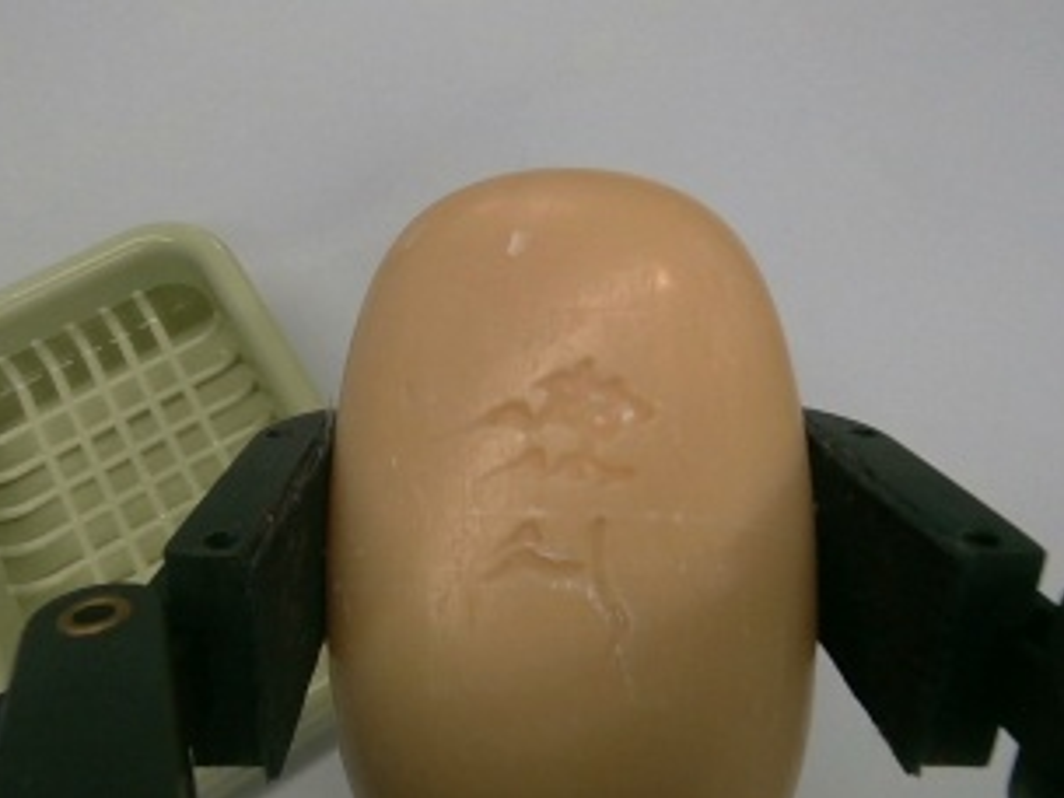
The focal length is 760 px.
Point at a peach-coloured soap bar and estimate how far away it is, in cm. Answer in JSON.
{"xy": [575, 533], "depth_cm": 7.5}
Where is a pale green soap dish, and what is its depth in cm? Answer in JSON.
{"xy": [75, 400], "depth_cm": 18.2}
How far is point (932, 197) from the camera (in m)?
0.226
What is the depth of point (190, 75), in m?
0.247
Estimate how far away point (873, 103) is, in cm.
24.1
